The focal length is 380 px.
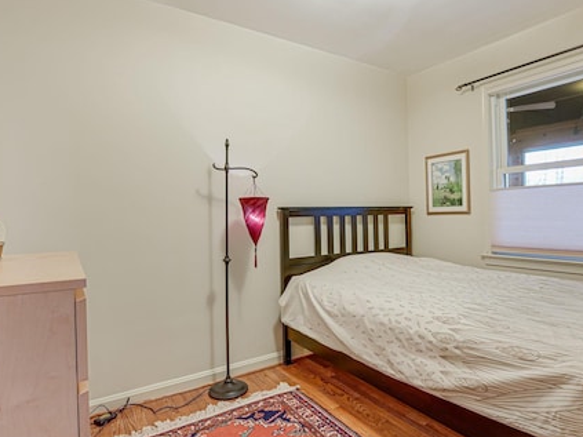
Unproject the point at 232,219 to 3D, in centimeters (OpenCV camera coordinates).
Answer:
(-43, 1, 280)

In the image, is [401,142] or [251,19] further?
[401,142]

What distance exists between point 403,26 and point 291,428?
2.81 m

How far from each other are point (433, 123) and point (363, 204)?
1.06 meters

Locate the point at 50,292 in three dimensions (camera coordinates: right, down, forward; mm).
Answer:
(-547, 169, 899)

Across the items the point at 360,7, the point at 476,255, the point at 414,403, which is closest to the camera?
the point at 414,403

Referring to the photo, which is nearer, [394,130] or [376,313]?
[376,313]

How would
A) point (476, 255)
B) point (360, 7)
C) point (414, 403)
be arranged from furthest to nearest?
point (476, 255) → point (360, 7) → point (414, 403)

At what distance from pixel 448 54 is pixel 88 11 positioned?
110 inches

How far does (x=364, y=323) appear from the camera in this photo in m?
2.13

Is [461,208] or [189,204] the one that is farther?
[461,208]

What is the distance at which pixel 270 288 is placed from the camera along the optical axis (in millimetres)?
2980

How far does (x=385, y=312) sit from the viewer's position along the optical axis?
204 cm

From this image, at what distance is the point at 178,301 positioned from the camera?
2594 millimetres

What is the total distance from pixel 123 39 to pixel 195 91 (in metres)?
0.51

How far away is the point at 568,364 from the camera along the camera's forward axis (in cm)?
130

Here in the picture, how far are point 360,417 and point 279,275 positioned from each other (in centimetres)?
120

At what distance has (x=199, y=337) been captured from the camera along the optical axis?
8.77ft

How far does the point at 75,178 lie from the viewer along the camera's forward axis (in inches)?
90.3

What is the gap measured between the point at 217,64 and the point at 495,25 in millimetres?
2096

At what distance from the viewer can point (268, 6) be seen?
255cm

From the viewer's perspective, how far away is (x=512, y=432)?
1474 mm

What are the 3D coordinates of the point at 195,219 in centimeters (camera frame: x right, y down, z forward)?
(-66, 1, 266)
